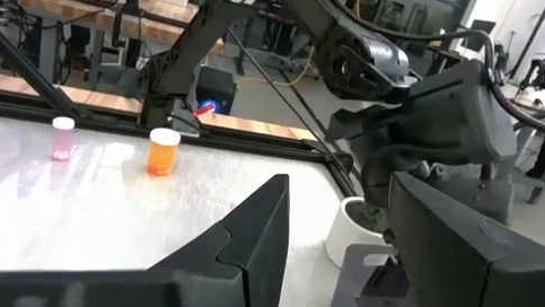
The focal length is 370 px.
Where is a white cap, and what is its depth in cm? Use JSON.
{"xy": [165, 137], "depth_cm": 58.3}
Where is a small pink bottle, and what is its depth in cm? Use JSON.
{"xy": [62, 122], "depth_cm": 53.7}
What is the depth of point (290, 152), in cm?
79.1
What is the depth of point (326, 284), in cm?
48.6
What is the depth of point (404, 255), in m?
0.095
